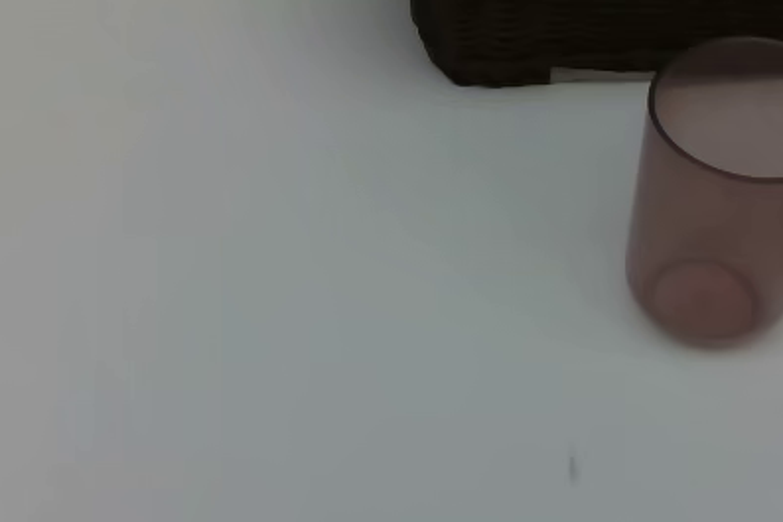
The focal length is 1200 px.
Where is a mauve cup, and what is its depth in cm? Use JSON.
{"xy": [744, 192], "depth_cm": 37.5}
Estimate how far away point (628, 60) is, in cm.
53.2
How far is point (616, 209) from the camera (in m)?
0.50
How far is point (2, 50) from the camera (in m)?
0.57
